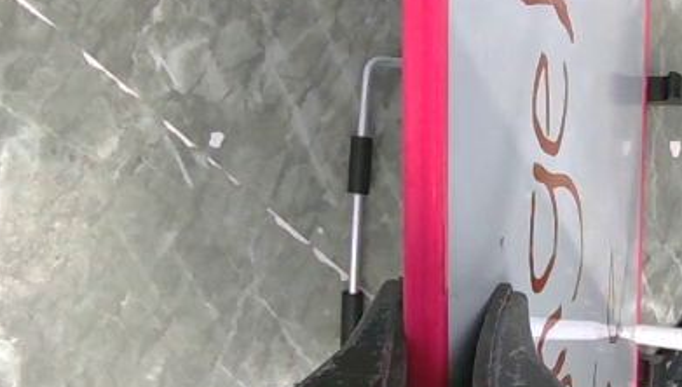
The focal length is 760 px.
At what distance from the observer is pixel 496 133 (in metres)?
0.133

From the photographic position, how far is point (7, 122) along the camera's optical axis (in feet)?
1.071

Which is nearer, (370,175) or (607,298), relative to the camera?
(607,298)

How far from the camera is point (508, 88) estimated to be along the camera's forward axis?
141mm

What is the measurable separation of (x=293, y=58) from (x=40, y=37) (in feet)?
0.325

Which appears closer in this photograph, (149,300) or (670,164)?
(149,300)

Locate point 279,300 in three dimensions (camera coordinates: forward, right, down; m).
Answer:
(0.355, -0.026, 0.049)

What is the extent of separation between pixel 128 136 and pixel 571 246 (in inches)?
8.18

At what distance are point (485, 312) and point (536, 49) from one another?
64 mm

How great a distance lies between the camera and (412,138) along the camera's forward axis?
11.2cm

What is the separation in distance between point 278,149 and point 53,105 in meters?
0.090

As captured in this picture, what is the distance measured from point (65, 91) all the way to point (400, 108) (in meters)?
0.141

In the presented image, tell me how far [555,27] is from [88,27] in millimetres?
218

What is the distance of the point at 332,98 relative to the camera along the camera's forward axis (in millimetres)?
353

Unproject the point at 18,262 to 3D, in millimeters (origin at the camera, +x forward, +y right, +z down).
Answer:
(331, -127, 28)

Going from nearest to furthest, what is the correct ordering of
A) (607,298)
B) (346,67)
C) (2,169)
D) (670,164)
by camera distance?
(607,298), (2,169), (346,67), (670,164)

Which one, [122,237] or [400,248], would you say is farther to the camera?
[400,248]

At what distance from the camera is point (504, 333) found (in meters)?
0.114

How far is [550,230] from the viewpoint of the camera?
6.78 inches

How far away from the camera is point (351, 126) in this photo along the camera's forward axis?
356 mm

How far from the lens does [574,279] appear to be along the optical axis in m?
0.199

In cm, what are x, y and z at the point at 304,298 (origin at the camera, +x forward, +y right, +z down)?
(35.8, -1.5, 4.9)

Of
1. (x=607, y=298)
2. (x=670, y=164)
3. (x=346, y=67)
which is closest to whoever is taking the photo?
(x=607, y=298)
